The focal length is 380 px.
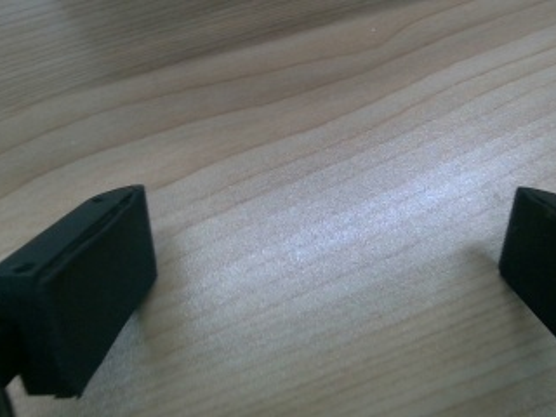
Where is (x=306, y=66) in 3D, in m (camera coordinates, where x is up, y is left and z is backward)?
(0.047, -0.010, -0.126)

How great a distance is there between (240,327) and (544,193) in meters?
0.076

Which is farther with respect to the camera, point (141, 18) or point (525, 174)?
point (141, 18)

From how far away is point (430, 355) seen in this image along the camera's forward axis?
3.51 inches

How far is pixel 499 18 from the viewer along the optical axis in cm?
13.1

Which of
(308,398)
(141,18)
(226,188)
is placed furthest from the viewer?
(141,18)

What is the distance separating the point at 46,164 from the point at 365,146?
9.5 cm

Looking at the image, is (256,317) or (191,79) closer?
(256,317)

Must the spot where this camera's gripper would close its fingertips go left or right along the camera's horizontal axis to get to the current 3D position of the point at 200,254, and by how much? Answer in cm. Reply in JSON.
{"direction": "left", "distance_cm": 3.8}

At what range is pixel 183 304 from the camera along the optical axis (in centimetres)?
9.8

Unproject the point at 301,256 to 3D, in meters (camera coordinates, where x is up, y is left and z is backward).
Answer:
(-0.013, -0.006, -0.101)

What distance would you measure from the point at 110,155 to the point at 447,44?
11.7 cm

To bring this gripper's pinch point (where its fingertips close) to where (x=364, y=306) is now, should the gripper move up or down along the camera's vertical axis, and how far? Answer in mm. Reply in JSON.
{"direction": "down", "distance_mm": 23}

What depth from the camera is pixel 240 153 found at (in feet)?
0.374

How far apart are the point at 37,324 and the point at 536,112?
139mm

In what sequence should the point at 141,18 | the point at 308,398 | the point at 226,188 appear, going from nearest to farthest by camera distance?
the point at 308,398, the point at 226,188, the point at 141,18

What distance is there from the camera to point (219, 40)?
0.132m

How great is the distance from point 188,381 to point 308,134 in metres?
0.075

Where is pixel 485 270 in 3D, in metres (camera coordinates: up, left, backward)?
(-0.016, -0.055, -0.096)

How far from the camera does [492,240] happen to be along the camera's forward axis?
0.324ft

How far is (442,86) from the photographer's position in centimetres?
12.0

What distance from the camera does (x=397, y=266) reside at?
9.8 centimetres

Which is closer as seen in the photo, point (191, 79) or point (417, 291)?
point (417, 291)

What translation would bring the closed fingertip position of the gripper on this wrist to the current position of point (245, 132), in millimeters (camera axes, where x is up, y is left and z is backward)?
(25, 27, -6)

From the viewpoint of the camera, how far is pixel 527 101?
0.116 metres

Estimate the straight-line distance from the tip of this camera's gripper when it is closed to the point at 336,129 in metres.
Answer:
0.027

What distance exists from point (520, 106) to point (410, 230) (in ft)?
0.191
